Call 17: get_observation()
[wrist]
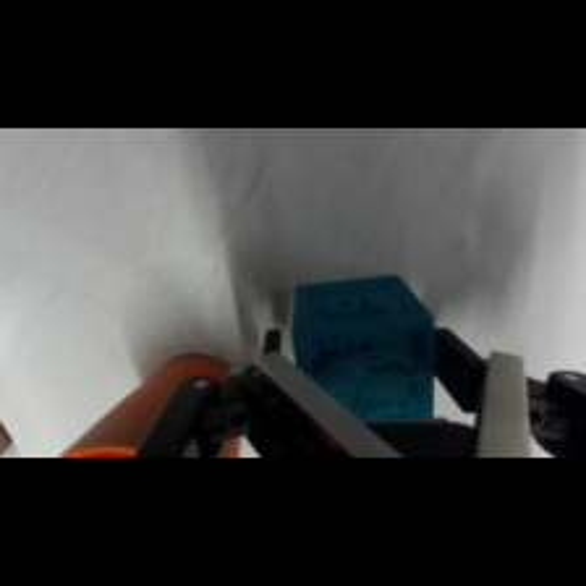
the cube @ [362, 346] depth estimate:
0.12 m
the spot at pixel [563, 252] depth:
0.15 m
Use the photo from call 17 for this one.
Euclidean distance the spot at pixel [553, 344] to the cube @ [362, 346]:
0.12 m
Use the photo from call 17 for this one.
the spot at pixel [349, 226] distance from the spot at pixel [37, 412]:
0.22 m
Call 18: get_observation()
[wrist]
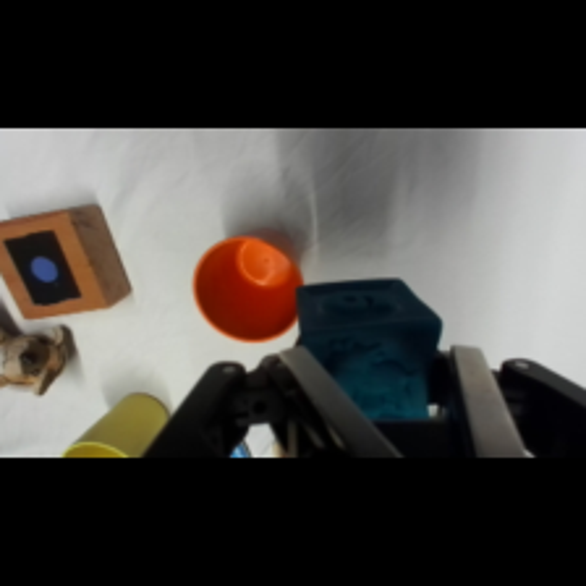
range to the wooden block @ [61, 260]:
0.26 m
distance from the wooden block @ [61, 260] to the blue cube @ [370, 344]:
0.26 m
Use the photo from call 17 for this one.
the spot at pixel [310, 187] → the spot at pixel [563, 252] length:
0.13 m
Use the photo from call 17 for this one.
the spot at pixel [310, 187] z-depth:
0.15 m
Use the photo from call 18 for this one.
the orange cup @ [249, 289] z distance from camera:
0.28 m
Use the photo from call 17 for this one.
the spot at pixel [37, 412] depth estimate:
0.20 m
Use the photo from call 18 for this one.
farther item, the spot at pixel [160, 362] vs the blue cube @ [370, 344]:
the spot at pixel [160, 362]
